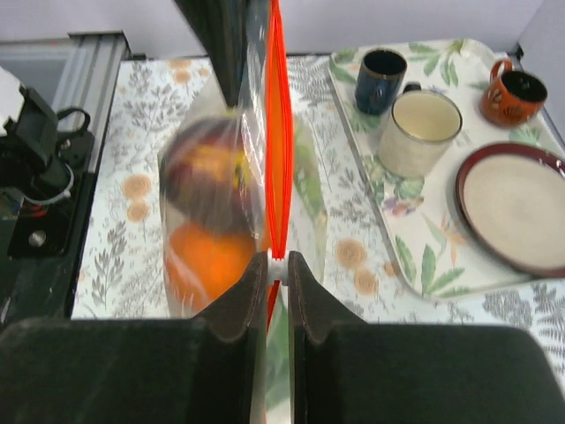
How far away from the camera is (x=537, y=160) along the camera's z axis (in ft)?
1.643

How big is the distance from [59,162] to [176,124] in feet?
0.554

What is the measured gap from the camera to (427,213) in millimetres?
469

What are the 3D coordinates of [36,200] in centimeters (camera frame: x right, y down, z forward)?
(-31.7, -1.9, 44.2)

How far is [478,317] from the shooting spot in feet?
1.353

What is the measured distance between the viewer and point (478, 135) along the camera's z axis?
1.758 feet

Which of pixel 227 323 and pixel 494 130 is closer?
pixel 227 323

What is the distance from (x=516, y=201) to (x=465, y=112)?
0.569 feet

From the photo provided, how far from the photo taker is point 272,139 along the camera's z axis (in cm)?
14.4

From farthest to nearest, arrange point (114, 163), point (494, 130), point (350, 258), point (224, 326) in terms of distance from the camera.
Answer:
point (494, 130) → point (114, 163) → point (350, 258) → point (224, 326)

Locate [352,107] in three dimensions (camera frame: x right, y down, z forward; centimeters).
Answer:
(11.2, -17.4, 55.7)

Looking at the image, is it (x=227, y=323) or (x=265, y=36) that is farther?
(x=265, y=36)

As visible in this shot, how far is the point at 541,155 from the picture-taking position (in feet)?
1.636

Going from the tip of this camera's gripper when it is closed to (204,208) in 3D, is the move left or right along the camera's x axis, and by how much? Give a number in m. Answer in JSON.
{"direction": "left", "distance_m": 0.043}

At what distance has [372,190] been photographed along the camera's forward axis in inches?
18.87

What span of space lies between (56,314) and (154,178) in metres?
0.206

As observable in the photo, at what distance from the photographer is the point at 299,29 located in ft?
2.073

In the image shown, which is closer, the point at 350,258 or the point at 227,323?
the point at 227,323

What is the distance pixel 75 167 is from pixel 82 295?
18.9 centimetres

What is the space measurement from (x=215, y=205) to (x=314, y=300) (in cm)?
11.5

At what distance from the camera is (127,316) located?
0.398 metres

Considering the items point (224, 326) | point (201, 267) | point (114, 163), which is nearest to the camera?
point (224, 326)

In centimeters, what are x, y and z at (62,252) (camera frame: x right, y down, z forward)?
(-27.4, 4.5, 42.7)

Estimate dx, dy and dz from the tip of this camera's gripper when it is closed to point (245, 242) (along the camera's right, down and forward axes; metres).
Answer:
(-0.018, -0.005, 0.033)

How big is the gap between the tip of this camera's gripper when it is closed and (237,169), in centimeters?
6.2

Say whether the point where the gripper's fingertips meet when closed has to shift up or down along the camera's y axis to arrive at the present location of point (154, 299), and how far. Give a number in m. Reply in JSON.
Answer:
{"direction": "down", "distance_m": 0.079}

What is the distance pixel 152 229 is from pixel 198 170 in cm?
28.3
